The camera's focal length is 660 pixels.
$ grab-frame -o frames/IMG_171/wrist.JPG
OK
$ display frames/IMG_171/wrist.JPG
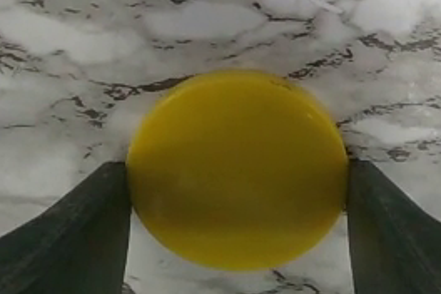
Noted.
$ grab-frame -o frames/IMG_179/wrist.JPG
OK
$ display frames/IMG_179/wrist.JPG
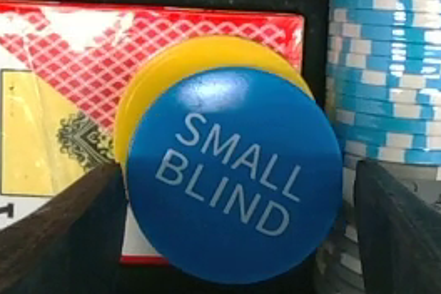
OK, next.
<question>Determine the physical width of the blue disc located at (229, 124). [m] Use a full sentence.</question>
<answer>The real width of the blue disc located at (229, 124) is roughly 0.046 m.</answer>
